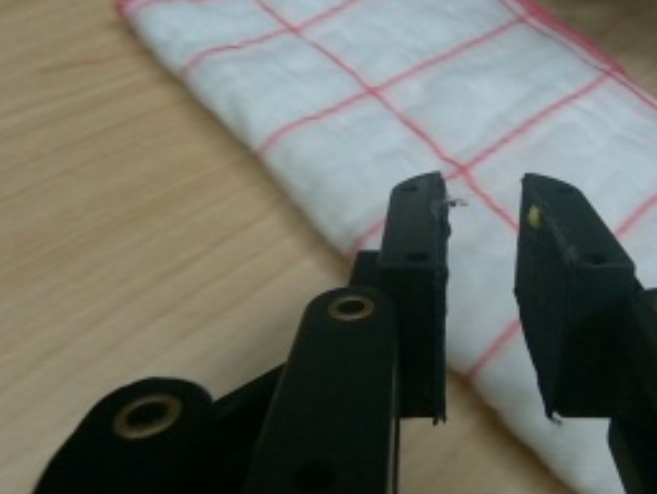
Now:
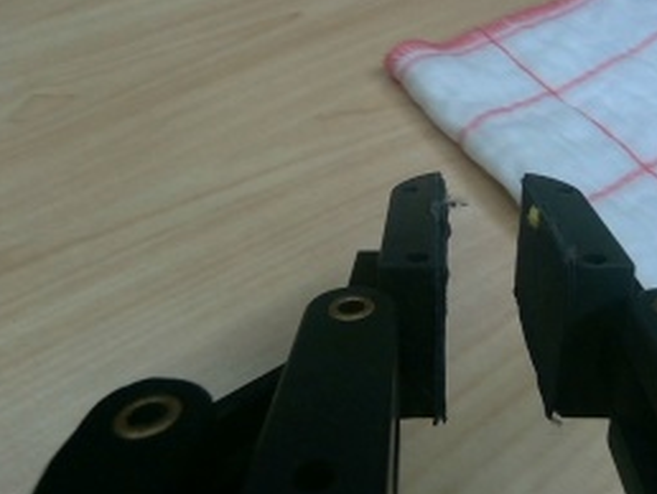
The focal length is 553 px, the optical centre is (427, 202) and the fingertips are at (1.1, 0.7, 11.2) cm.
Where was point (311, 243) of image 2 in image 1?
[11, 191]
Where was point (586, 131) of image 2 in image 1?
[314, 61]
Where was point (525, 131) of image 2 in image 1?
[243, 63]
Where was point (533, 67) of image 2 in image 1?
[277, 7]
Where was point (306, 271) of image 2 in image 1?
[2, 219]
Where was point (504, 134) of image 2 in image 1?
[220, 68]
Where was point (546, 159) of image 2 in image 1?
[259, 88]
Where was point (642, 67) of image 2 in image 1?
[390, 0]
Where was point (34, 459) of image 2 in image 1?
out of view
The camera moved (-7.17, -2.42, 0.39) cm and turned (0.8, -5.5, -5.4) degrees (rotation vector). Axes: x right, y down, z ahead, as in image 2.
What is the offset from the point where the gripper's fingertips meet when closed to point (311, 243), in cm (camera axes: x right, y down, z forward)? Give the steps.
In image 1: (11, 191)
Lens distortion: small
With the camera's turn undone = (11, 191) rotated by (-0.8, 5.5, 5.4) degrees = (91, 165)
Parallax in x = 91 - 311 = -220 px
Pixels from centre = 91 - 427 = -336 px
Depth = (focal length * move right - pixels from centre * move ahead) / parallax = (553 * (-7.17) - (-336) * 0.39) / (-220) = (-3965.01 - (-131.04)) / (-220) = -3833.97 / (-220) = 17.4 cm
Right of the camera = (x - centre x) * depth / focal length = (311 - 427) * 17.4 / 553 = -3.6 cm
Down from the camera = (y - centre y) * depth / focal length = (243 - 202) * 17.4 / 553 = 1.3 cm
From the fingertips = (right, down, depth) - fingertips = (-3.6, 1.3, 17.4) - (1.1, 0.7, 11.2) = (-4.7, 0.6, 6.2) cm
Would the fingertips close on that exact spot? no
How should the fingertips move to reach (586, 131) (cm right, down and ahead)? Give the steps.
In image 1: (314, 61)
Lens distortion: small
With the camera's turn undone = (314, 61) rotated by (-0.8, 5.5, 5.4) degrees = (382, 64)
Parallax in x = 382 - 586 = -204 px
Pixels from centre = 382 - 427 = -45 px
Depth = (focal length * move right - pixels from centre * move ahead) / parallax = (553 * (-7.17) - (-45) * 0.39) / (-204) = (-3965.01 - (-17.55)) / (-204) = -3947.46 / (-204) = 19.4 cm
Right of the camera = (x - centre x) * depth / focal length = (586 - 427) * 19.4 / 553 = 5.6 cm
Down from the camera = (y - centre y) * depth / focal length = (131 - 202) * 19.4 / 553 = -2.5 cm
From the fingertips = (right, down, depth) - fingertips = (5.6, -2.5, 19.4) - (1.1, 0.7, 11.2) = (4.5, -3.2, 8.2) cm
Would the fingertips close on that exact spot? no
